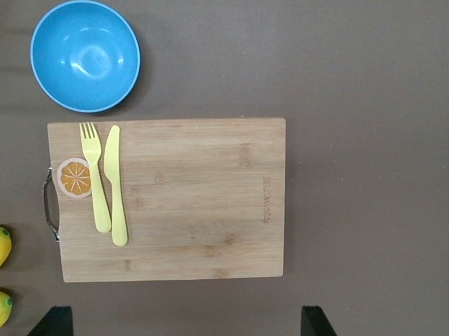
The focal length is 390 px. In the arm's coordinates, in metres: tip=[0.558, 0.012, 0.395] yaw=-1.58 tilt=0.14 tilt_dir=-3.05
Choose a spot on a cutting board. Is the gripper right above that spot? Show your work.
Cutting board: at (203, 179)
Where the gripper would land: (200, 150)
Error right in the picture ≈ 0.002 m
Error up in the picture ≈ -0.041 m
Picture right, in the arm's axes = (cos(yaw), sin(yaw)) = (cos(-1.58), sin(-1.58)) = (-0.009, -1.000)
Picture up, in the arm's axes = (-sin(yaw), cos(yaw)) = (1.000, -0.009)
Move = error right * picture right + error up * picture up = 0.002 * (-0.009, -1.000) + (-0.041) * (1.000, -0.009) = (-0.041, -0.002) m
Target = tip + move = (0.558, 0.012) + (-0.041, -0.002) = (0.517, 0.010) m
Distance to move = sqrt((-0.041)^2 + (-0.002)^2) = 0.041 m
Lined up (within 0.02 m)? 0.041 >= 0.02, so no
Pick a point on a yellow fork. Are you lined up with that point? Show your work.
Yellow fork: at (92, 149)
Where the gripper would land: (200, 150)
Error right in the picture ≈ -0.150 m
Error up in the picture ≈ 0.007 m
Picture right, in the arm's axes = (cos(yaw), sin(yaw)) = (cos(-1.58), sin(-1.58)) = (-0.009, -1.000)
Picture up, in the arm's axes = (-sin(yaw), cos(yaw)) = (1.000, -0.009)
Move = error right * picture right + error up * picture up = -0.150 * (-0.009, -1.000) + 0.007 * (1.000, -0.009) = (0.008, 0.150) m
Target = tip + move = (0.558, 0.012) + (0.008, 0.150) = (0.566, 0.162) m
Distance to move = sqrt(0.008^2 + 0.150^2) = 0.150 m
Lined up (within 0.02 m)? 0.150 >= 0.02, so no
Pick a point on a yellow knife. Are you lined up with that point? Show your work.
Yellow knife: at (112, 149)
Where the gripper would land: (200, 150)
Error right in the picture ≈ -0.123 m
Error up in the picture ≈ 0.005 m
Picture right, in the arm's axes = (cos(yaw), sin(yaw)) = (cos(-1.58), sin(-1.58)) = (-0.009, -1.000)
Picture up, in the arm's axes = (-sin(yaw), cos(yaw)) = (1.000, -0.009)
Move = error right * picture right + error up * picture up = -0.123 * (-0.009, -1.000) + 0.005 * (1.000, -0.009) = (0.006, 0.123) m
Target = tip + move = (0.558, 0.012) + (0.006, 0.123) = (0.564, 0.135) m
Distance to move = sqrt(0.006^2 + 0.123^2) = 0.123 m
Lined up (within 0.02 m)? 0.123 >= 0.02, so no
